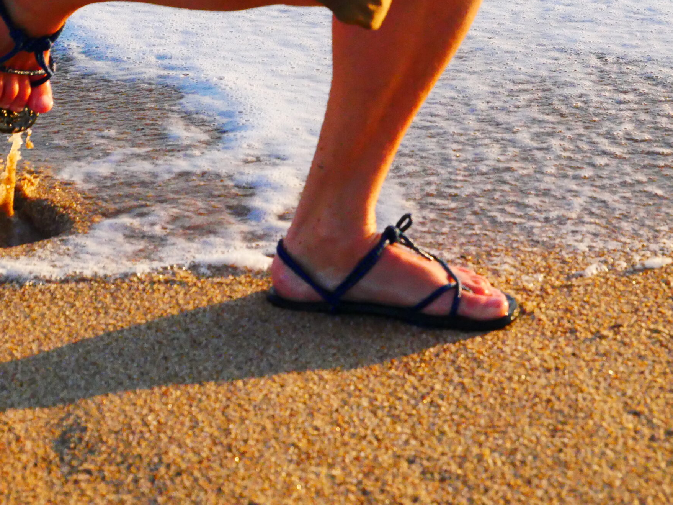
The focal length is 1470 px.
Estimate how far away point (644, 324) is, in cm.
156.3
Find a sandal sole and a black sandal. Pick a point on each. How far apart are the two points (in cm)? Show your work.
Sandal sole: pixel (402, 313), depth ≈ 158.1 cm
Black sandal: pixel (380, 308), depth ≈ 158.8 cm
Offset across the image ≈ 2.3 cm
Depth offset = 158.8 − 158.1 = 0.7 cm
Total distance = √(offset across the image² + depth offset²) = √(2.3² + 0.7²) = 2.4 cm
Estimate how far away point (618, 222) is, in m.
1.810
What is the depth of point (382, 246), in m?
1.607
